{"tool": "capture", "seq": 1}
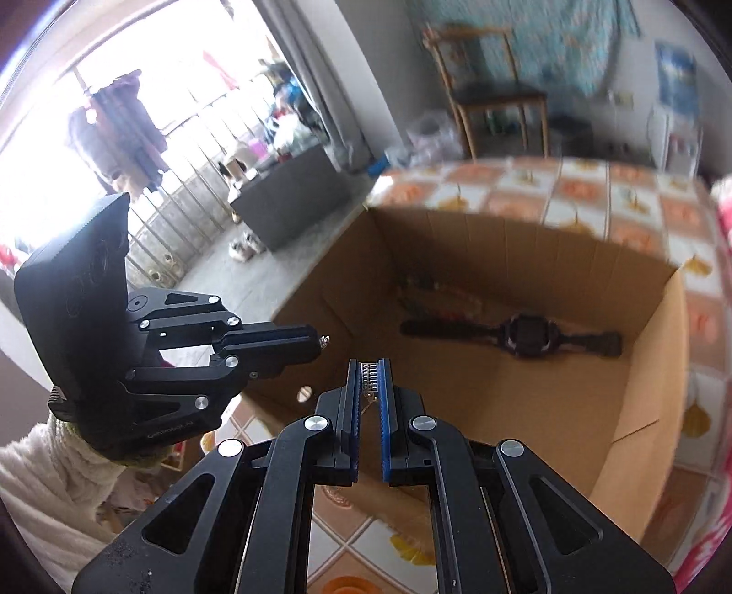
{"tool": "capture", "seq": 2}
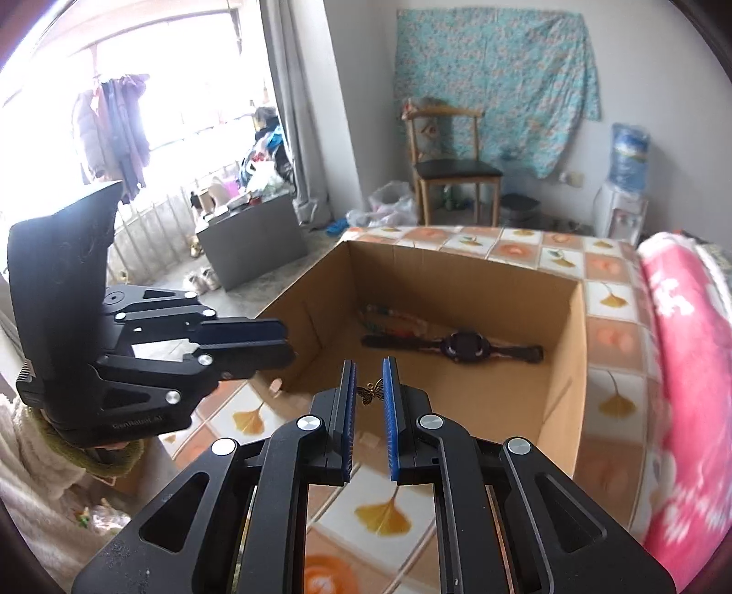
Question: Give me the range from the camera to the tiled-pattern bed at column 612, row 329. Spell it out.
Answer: Two hundred ninety-three millimetres.

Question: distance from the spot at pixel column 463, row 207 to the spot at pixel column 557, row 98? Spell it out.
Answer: One thousand forty-seven millimetres.

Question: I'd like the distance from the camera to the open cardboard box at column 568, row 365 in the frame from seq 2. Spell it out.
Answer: Two hundred twelve millimetres.

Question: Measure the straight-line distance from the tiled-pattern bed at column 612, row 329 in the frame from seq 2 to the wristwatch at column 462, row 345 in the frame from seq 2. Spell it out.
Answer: Two hundred thirty-six millimetres.

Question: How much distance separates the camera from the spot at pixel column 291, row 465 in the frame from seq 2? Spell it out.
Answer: Sixty-two millimetres.

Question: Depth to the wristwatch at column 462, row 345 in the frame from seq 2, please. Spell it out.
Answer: Three hundred thirty-two millimetres.

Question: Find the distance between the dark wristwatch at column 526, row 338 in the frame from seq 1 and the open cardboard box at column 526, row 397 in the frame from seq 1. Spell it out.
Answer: Fifty-four millimetres.

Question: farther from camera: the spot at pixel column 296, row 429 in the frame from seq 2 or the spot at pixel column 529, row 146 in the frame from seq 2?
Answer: The spot at pixel column 529, row 146 in the frame from seq 2.

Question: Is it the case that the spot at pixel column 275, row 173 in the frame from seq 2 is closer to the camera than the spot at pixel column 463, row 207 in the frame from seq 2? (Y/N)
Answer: Y.

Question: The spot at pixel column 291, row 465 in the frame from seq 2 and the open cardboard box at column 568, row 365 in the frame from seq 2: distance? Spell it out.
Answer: Two hundred fifty-two millimetres.

